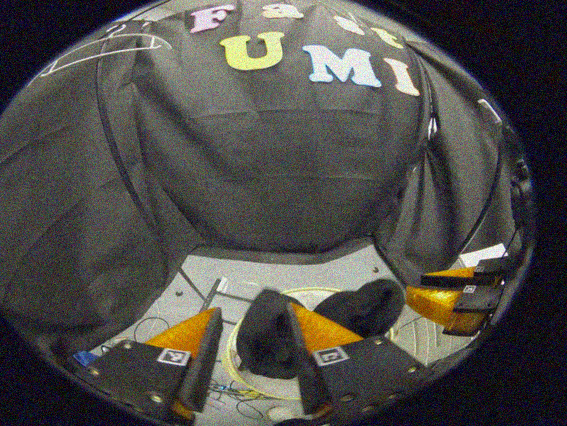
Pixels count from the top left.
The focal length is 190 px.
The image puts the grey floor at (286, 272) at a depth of 100.2 cm.
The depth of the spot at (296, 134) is 78.2 cm.
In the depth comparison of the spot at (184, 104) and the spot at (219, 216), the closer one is the spot at (184, 104).
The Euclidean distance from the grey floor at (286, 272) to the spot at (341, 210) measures 48.5 cm.
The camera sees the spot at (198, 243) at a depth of 117.4 cm.
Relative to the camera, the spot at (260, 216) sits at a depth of 101.7 cm.
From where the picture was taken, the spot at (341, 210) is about 98.8 cm away.
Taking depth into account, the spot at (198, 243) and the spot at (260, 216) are 51.9 cm apart.
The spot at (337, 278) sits 95.9 cm from the camera.
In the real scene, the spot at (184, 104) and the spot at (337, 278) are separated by 127.6 cm, point to point.
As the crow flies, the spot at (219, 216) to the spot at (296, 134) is 64.1 cm.
